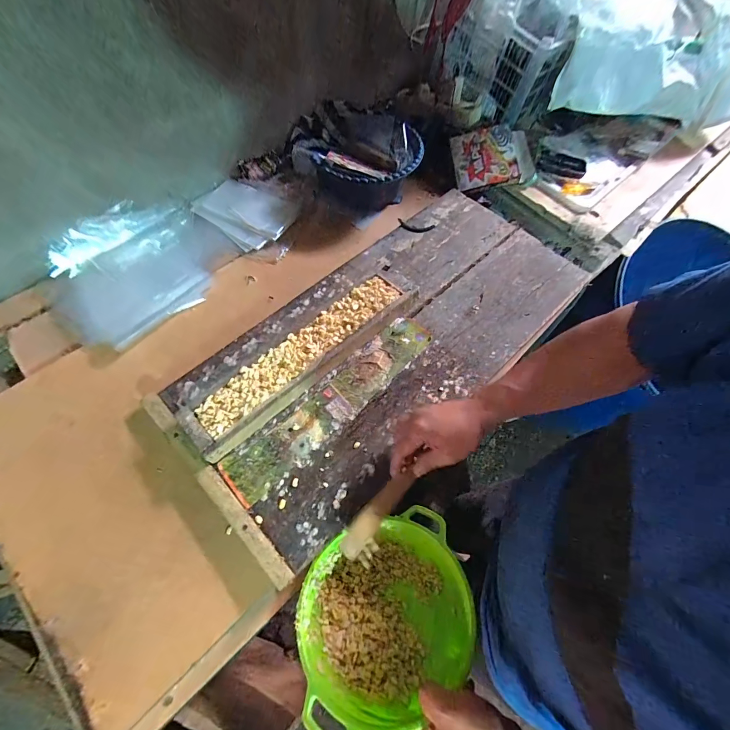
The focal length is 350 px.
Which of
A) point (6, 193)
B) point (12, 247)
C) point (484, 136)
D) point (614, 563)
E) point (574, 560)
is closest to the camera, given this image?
point (614, 563)

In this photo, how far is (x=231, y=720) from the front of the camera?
1.549 ft

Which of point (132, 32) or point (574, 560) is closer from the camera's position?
point (574, 560)

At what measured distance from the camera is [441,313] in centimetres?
63.2

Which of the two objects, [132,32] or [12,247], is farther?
[12,247]

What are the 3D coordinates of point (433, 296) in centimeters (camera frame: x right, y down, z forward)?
(12.7, -12.7, 64.4)

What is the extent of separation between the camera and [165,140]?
63.8cm

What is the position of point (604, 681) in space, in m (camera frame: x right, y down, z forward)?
(0.155, 0.205, 0.225)

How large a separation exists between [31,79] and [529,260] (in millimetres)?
828

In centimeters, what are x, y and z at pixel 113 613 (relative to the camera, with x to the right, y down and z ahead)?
(-31.3, 30.9, 43.0)

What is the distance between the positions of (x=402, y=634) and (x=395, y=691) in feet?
0.184

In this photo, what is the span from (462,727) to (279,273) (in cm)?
69.6

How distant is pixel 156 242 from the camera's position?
0.716 meters

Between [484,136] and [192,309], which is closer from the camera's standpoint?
[192,309]

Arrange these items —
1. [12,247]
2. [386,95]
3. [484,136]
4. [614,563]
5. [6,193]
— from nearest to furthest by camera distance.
1. [614,563]
2. [6,193]
3. [12,247]
4. [484,136]
5. [386,95]

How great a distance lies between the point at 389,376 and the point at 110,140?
0.610 meters

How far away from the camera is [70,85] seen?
0.503 meters

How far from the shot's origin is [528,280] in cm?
66.1

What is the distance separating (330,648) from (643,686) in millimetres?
372

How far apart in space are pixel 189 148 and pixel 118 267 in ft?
0.886

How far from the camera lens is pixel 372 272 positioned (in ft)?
2.029

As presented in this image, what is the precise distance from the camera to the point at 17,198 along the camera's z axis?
0.564 metres

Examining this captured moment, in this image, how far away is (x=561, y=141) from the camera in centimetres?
85.1
